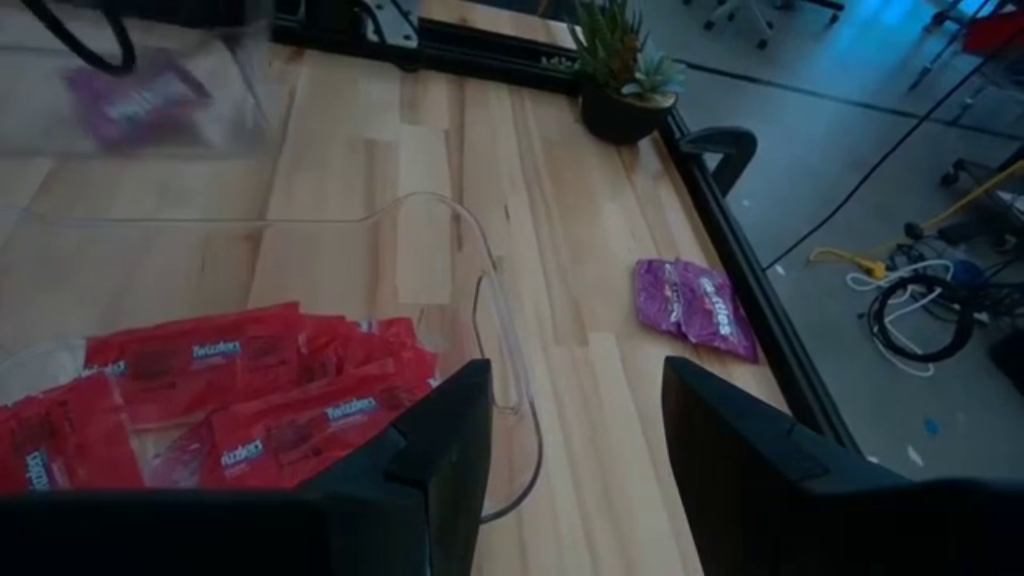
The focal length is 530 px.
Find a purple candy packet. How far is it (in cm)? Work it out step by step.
Position in the image: (688, 306)
Edge pixels: (636, 285), (746, 320)
Span in the image = √((746 − 636)² + (320 − 285)²) = 115 px
Actual span ≈ 9.9 cm
Depth = focal length × actual span ÷ span in the image = 530 × 9.9 ÷ 115 = 45.6 cm
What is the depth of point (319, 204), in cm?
39.3
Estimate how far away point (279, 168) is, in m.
0.405
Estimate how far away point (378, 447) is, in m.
0.068
